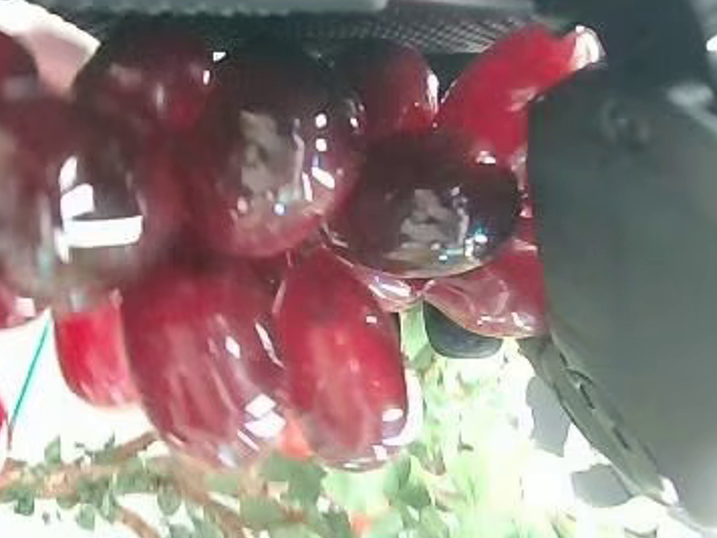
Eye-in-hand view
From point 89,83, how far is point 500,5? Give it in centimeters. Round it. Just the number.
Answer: 6
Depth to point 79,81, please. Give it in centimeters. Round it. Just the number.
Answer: 8
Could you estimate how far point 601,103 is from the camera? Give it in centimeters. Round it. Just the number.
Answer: 6
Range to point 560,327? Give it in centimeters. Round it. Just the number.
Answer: 9
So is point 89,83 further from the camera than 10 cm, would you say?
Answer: Nope
